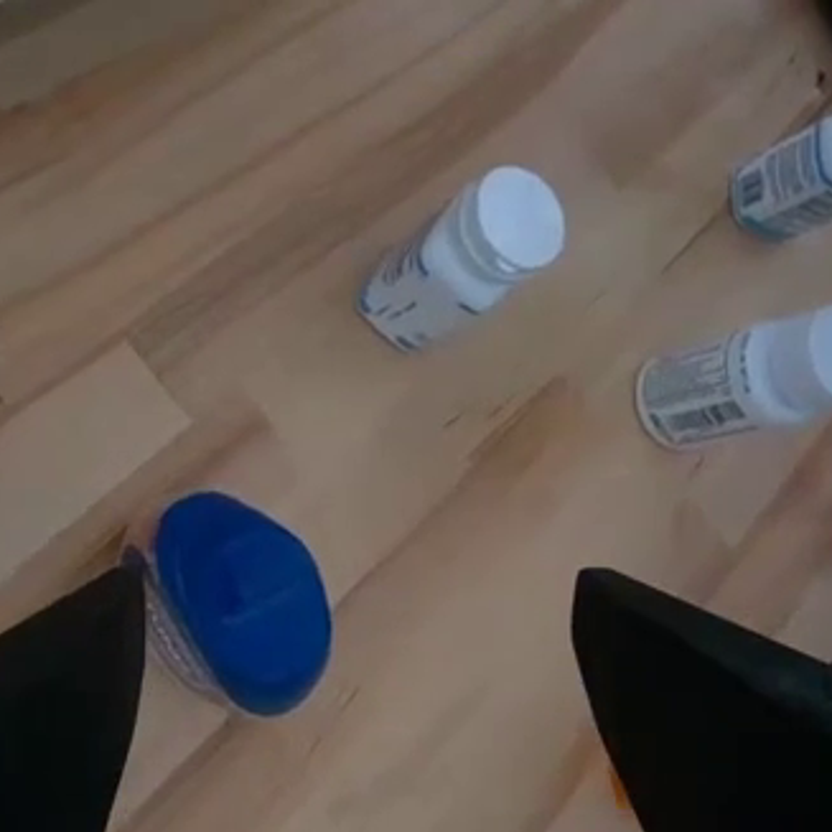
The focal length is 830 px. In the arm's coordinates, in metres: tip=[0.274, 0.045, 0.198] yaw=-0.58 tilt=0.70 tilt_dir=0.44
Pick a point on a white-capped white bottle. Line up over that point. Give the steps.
White-capped white bottle: at (497, 232)
Where the gripper would land: (92, 643)
Offset right in the image ≈ 0.117 m
Offset up in the image ≈ 0.140 m
Image right, in the arm's axes = (cos(yaw), sin(yaw)) = (cos(-0.58), sin(-0.58)) = (0.836, -0.548)
Image up, in the arm's axes = (-sin(yaw), cos(yaw)) = (0.548, 0.836)
Move = offset right × image right + offset up × image up = 0.117 × (0.836, -0.548) + 0.140 × (0.548, 0.836) = (0.175, 0.053) m
Target = tip + move = (0.274, 0.045) + (0.175, 0.053) = (0.449, 0.098) m
Length of the move = √(0.175² + 0.053²) = 0.183 m
Lined up before moving (within 0.02 m)? 0.183 ≥ 0.02, so no
